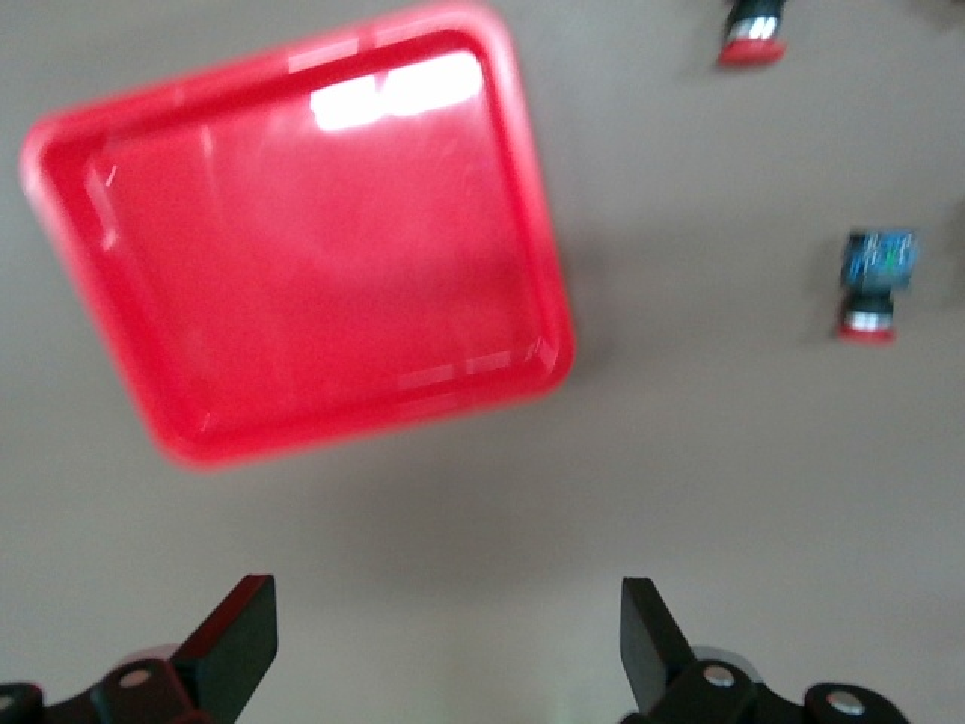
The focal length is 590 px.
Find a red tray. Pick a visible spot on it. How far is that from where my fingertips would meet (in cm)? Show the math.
Where the fingertips would meet: at (450, 589), depth ≈ 16.4 cm
Red tray: at (299, 233), depth ≈ 42.2 cm
Ahead = object depth - fingertip depth = 42.2 - 16.4 = 25.8 cm
Right of the fingertips ≈ -12.6 cm
Down from the fingertips ≈ -16.0 cm
Distance = sqrt(ahead^2 + right^2 + down^2) = sqrt(25.8^2 + (-12.6)^2 + (-16.0)^2) = 32.9 cm
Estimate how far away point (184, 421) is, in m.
0.464
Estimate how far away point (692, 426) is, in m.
0.475
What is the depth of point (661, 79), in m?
0.387
